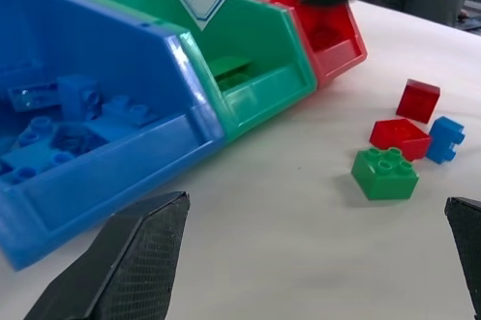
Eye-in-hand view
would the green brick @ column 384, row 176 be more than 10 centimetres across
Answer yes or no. No.
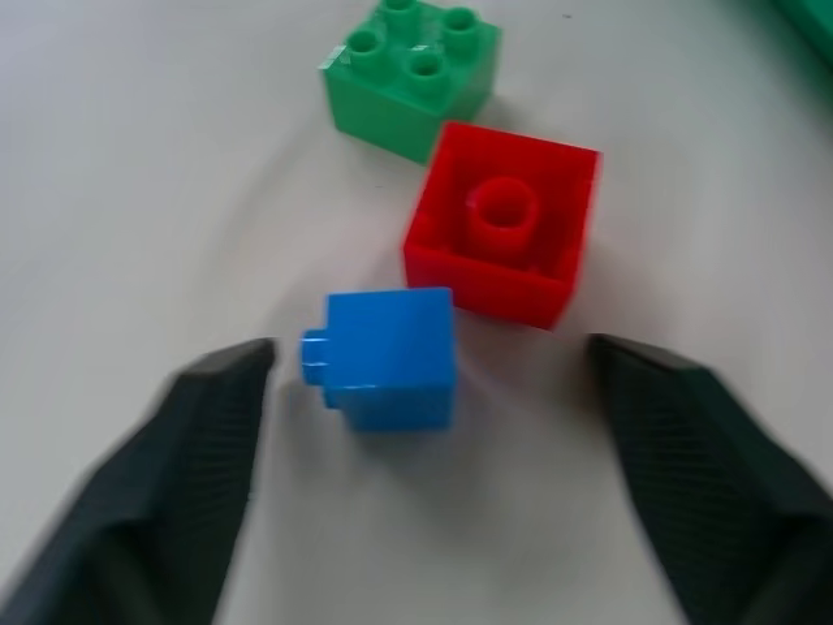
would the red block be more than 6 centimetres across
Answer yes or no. No.
